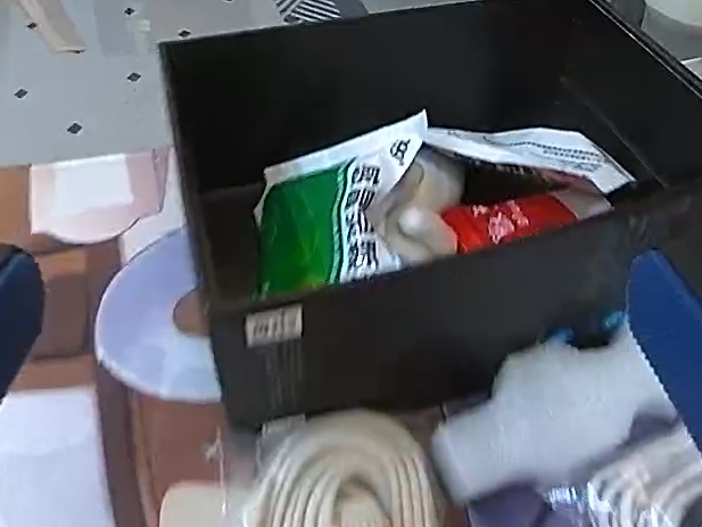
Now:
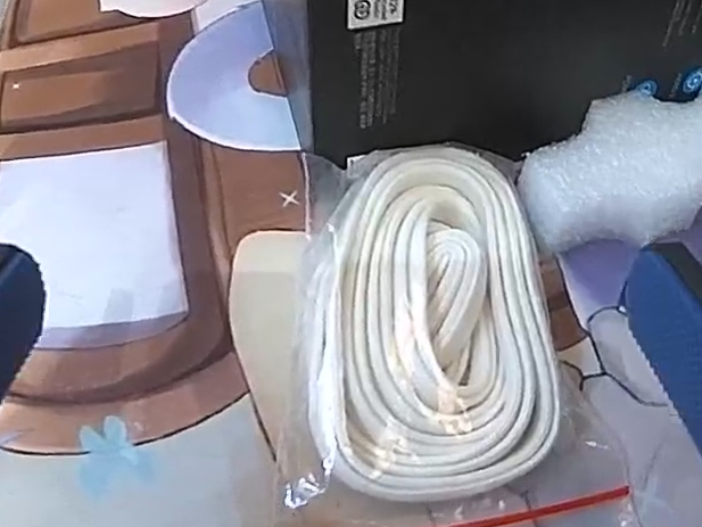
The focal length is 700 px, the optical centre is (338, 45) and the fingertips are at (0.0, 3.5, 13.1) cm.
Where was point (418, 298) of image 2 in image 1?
out of view
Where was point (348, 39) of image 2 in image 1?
[250, 352]
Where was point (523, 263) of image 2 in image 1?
out of view
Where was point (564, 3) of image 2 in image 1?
[474, 286]
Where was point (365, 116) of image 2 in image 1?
[275, 401]
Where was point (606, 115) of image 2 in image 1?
[519, 370]
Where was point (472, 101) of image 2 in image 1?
[382, 374]
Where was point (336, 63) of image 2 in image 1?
[240, 365]
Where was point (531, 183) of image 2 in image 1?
[440, 447]
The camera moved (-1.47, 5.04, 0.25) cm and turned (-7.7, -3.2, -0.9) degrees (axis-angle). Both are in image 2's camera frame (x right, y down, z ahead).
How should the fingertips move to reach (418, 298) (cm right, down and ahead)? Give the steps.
Same point in image 1: out of view, so can't triangulate
Depth by eye ≈ 14.5 cm
Right of the camera ≈ 1.8 cm
Down from the camera ≈ 5.5 cm
Offset = (right, down, depth) - fingertips = (1.8, 5.5, 14.5) - (0.0, 3.5, 13.1) = (1.8, 2.0, 1.4) cm
Would the fingertips close on that exact spot? no
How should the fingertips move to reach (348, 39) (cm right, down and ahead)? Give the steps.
Same point in image 1: (250, 352)
Lens distortion: too large to triangulate
Depth by eye ≈ 15.7 cm
Right of the camera = (x - centre x) × depth / focal length = (348 - 338) × 15.7 / 700 = 0.2 cm
Down from the camera = (y - centre y) × depth / focal length = (39 - 45) × 15.7 / 700 = -0.1 cm
Offset = (right, down, depth) - fingertips = (0.2, -0.1, 15.7) - (0.0, 3.5, 13.1) = (0.2, -3.6, 2.6) cm
Would the fingertips close on that exact spot? no
